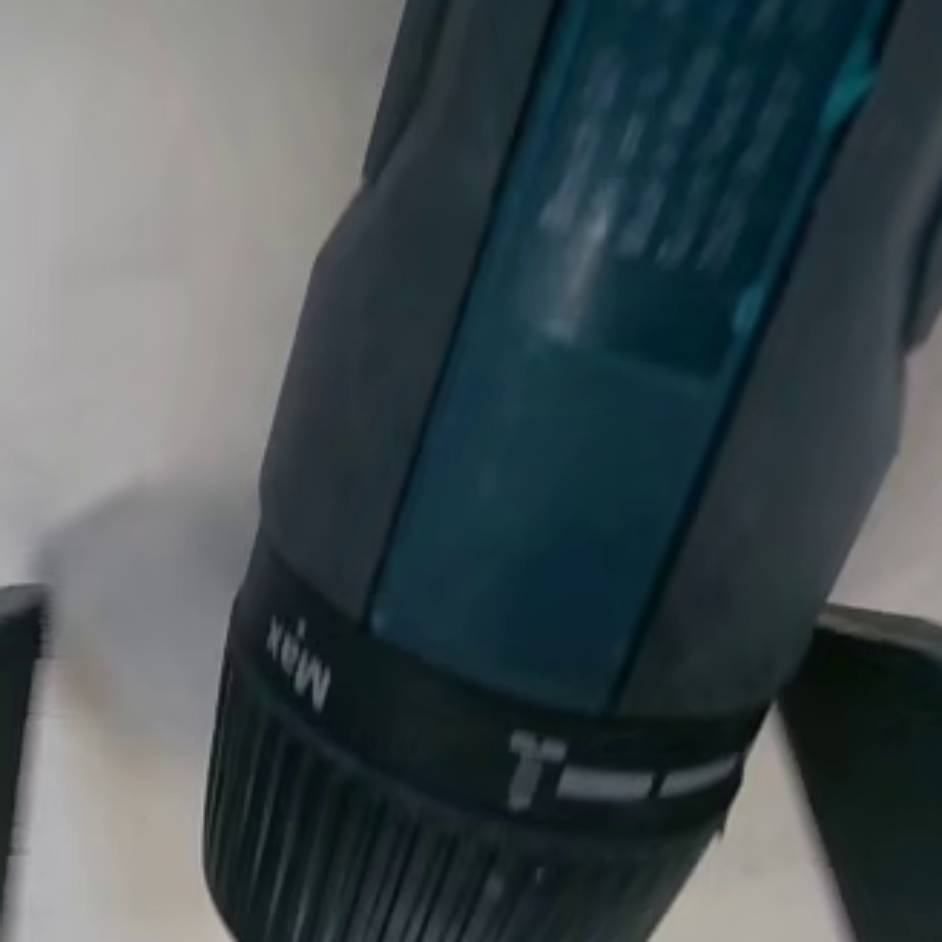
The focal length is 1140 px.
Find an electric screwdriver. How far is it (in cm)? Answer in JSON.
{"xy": [722, 61], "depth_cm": 5.7}
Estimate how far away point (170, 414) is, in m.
0.095
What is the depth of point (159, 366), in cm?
9.4
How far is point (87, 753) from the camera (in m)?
0.108
